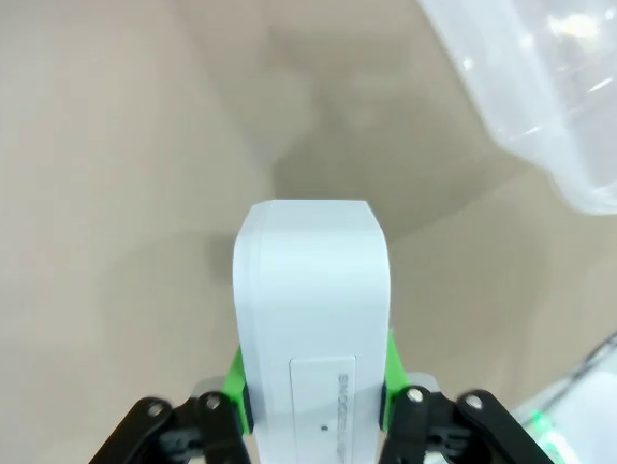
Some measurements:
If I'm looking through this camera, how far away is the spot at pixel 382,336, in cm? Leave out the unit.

10.8

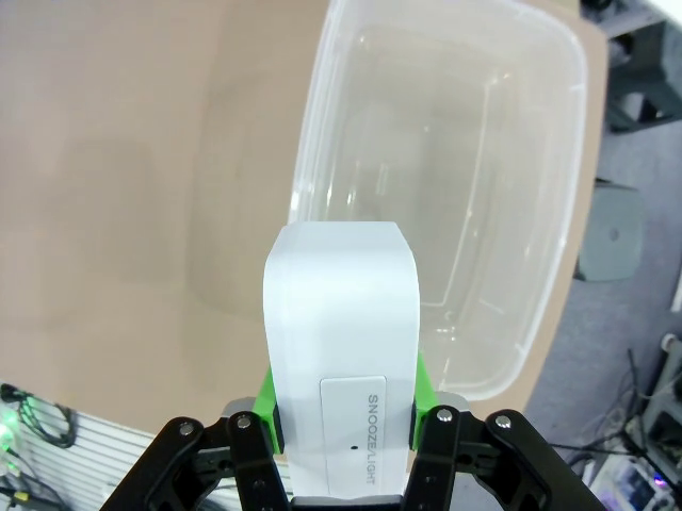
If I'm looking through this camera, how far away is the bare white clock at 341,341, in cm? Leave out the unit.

10.6

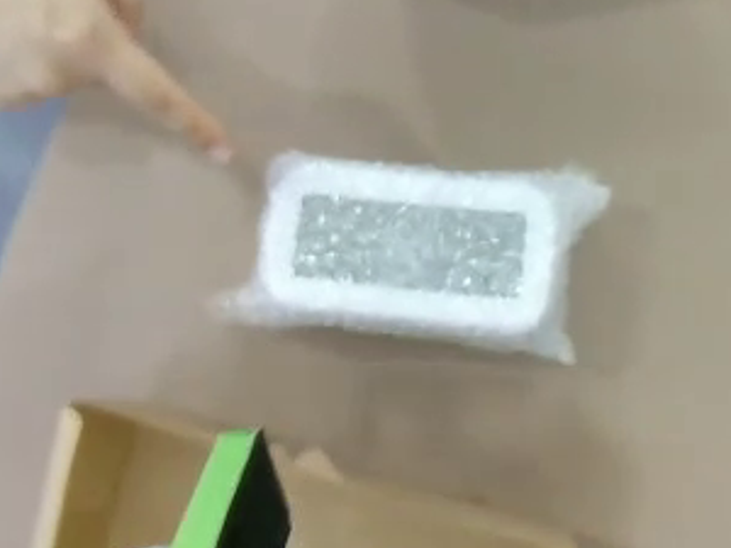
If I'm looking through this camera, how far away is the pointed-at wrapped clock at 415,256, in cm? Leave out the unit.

41.3

